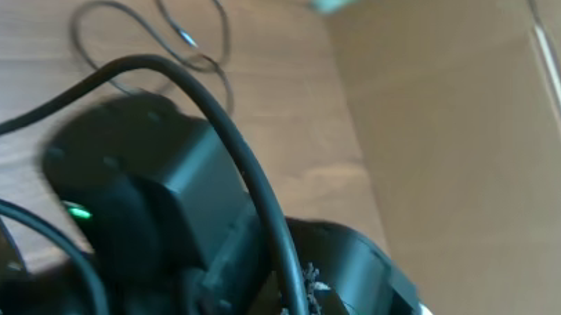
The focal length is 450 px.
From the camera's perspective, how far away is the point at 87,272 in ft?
0.679

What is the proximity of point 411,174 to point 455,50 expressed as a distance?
0.947 feet

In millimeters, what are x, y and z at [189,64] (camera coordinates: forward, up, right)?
(723, 150, -145)

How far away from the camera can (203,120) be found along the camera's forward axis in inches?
7.02

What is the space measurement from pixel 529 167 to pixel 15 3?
88.0cm

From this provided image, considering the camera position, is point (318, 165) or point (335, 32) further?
point (335, 32)

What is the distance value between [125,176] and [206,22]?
0.663 m

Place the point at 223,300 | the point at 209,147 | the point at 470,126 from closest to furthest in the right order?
1. the point at 209,147
2. the point at 223,300
3. the point at 470,126

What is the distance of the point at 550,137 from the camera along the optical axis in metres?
0.816

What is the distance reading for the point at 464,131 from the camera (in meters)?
0.917

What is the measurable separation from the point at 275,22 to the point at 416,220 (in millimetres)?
537

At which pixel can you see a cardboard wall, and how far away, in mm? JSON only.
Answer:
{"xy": [484, 133], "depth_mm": 892}

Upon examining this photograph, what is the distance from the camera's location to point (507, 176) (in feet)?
2.870

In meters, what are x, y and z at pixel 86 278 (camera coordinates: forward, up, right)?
(0.207, -0.054, -0.086)

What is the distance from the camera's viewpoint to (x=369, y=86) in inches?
40.96

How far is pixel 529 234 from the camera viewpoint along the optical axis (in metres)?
0.864

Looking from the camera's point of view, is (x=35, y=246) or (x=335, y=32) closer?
(x=35, y=246)

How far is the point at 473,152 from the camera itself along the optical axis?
91.2 cm
